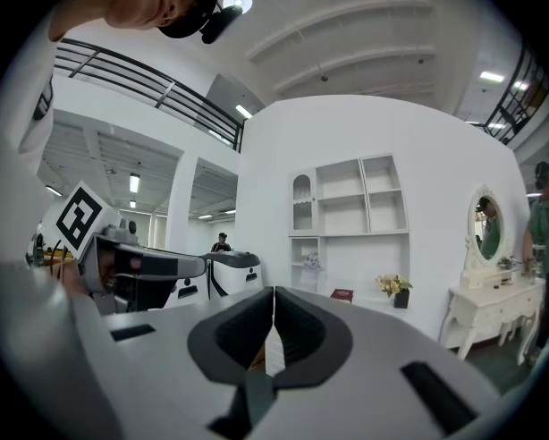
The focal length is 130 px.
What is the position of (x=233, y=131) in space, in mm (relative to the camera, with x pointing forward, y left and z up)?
(2601, 893, 1968)

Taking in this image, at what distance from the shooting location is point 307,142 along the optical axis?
1.58 metres

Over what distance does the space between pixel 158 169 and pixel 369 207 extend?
3456 millimetres

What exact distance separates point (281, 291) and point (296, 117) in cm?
231.5

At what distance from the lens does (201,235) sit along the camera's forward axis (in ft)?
19.91

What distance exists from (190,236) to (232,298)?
22.683ft

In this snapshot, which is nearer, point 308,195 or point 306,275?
point 308,195

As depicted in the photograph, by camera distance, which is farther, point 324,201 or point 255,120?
point 255,120

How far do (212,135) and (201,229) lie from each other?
16.531 ft

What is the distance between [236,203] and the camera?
2.25 metres

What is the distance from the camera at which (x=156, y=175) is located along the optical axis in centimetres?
234.7

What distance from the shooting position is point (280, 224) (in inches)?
65.55

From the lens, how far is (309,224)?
47.09 inches

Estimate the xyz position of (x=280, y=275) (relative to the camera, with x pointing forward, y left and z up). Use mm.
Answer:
(1577, -72, -674)

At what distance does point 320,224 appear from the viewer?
1200 mm

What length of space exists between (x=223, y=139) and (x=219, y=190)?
1434 millimetres

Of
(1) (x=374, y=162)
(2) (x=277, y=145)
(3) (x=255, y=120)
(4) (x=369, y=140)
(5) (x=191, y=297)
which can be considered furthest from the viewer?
(3) (x=255, y=120)

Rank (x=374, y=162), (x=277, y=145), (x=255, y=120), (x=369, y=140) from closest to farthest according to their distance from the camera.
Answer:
(x=374, y=162)
(x=369, y=140)
(x=277, y=145)
(x=255, y=120)

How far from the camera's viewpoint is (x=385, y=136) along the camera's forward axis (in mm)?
1044

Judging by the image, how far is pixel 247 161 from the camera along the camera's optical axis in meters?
2.24

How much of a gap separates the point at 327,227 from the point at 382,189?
66.0 centimetres

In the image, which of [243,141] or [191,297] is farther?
[243,141]

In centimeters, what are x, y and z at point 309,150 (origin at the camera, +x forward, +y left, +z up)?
(154.2, -43.8, 86.1)
